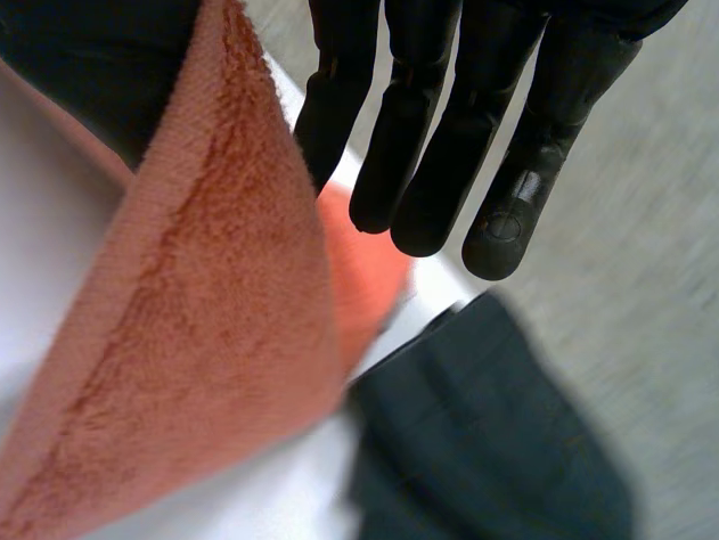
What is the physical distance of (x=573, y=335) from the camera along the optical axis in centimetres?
58.1

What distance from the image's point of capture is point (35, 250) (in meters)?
0.193

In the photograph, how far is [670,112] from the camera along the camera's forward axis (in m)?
0.485

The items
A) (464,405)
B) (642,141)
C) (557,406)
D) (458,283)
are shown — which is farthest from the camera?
(458,283)

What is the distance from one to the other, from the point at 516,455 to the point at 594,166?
397 mm

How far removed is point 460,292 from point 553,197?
0.529 ft

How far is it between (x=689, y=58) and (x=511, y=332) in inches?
14.84

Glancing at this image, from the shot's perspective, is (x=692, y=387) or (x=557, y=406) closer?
(x=557, y=406)

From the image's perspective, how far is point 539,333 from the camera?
0.596 metres

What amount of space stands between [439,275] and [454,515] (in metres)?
0.370

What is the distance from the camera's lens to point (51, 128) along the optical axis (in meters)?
0.236

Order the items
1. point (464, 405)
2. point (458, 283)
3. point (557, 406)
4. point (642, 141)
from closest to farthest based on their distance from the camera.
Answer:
point (464, 405), point (557, 406), point (642, 141), point (458, 283)

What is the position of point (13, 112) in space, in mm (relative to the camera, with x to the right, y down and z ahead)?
(-179, -81, 227)

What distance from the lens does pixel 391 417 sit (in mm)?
230

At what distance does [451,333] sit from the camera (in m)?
0.295

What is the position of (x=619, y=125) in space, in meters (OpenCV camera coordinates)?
(0.294, -0.163, 0.505)

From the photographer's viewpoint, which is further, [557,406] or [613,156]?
[613,156]

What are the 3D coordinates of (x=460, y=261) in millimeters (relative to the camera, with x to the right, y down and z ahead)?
(137, -12, 609)

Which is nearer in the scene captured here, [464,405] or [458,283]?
[464,405]

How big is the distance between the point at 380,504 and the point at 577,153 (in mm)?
469

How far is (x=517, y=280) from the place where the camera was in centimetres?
59.0

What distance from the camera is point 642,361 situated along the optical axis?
0.559 meters

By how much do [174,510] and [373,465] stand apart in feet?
0.321
